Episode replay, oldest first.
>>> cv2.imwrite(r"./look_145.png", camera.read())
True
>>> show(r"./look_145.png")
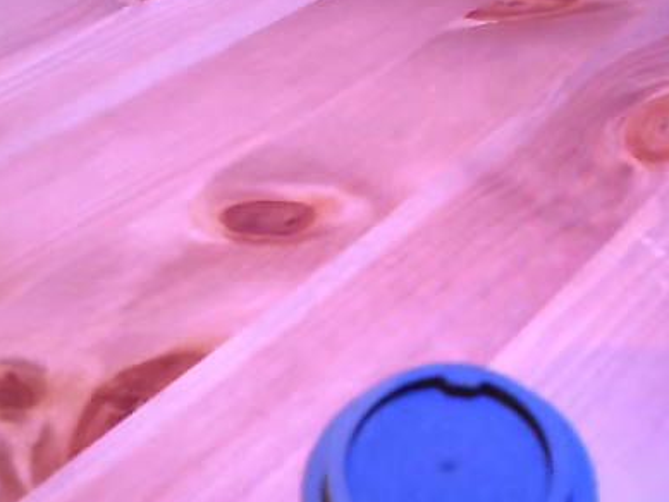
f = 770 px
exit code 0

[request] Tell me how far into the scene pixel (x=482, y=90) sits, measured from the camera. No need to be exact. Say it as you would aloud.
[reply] Twenty-three centimetres
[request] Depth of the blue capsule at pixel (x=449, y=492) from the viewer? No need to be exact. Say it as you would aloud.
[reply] Nine centimetres
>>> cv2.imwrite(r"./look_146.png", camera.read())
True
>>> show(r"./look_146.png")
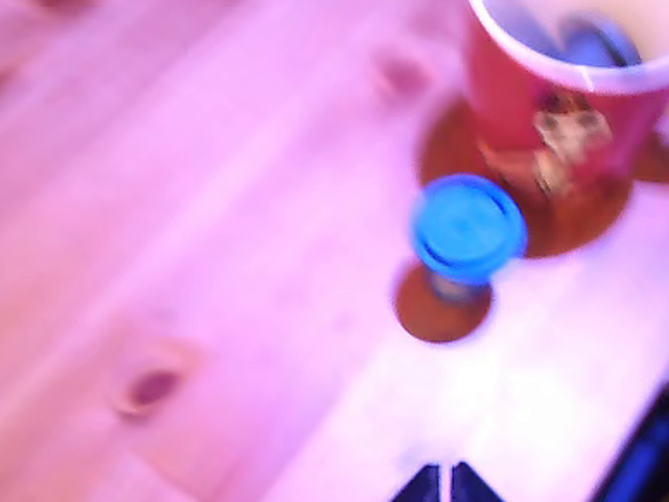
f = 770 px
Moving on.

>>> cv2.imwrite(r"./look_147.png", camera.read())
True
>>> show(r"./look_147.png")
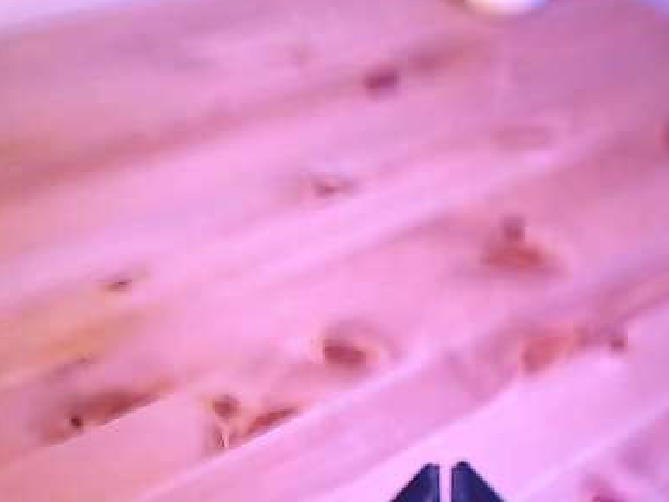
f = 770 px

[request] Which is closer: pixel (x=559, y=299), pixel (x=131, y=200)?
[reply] Pixel (x=559, y=299)
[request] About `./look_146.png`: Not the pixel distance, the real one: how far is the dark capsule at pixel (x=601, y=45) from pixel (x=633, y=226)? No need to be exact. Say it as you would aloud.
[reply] Seven centimetres
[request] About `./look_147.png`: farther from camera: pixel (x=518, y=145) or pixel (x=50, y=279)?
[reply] Pixel (x=518, y=145)
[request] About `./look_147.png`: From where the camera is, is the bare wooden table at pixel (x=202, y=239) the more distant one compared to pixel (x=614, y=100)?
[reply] No
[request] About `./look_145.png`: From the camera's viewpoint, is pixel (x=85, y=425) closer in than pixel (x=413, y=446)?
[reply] No
